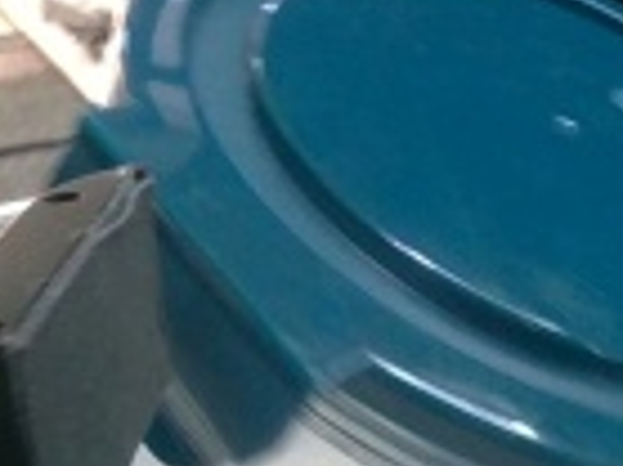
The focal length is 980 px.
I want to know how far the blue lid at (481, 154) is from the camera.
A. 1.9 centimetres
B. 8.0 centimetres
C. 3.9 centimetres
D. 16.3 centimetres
D

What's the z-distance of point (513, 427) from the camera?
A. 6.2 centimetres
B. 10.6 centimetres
B

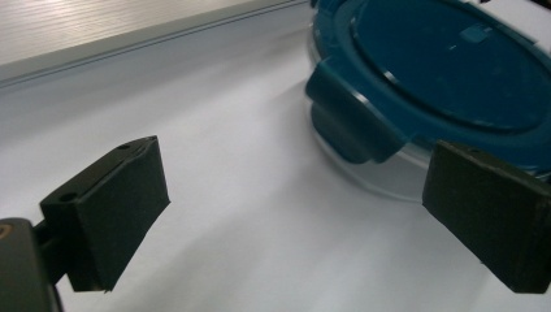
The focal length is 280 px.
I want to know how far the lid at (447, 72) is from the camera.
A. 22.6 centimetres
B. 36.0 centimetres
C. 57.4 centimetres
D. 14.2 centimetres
D

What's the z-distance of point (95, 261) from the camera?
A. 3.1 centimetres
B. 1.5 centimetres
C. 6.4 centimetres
C

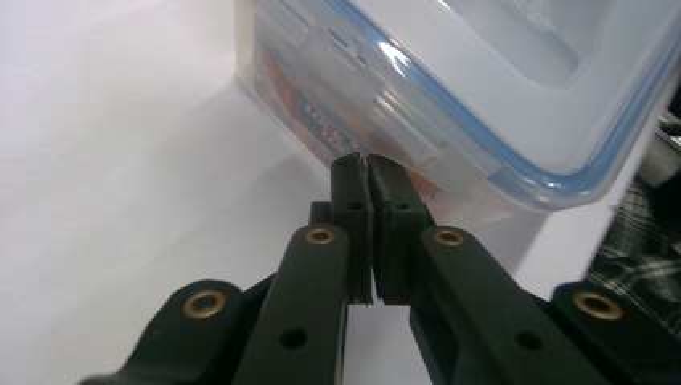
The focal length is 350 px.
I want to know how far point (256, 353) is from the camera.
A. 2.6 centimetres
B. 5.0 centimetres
B

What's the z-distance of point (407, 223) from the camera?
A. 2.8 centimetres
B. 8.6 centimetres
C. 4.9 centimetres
B

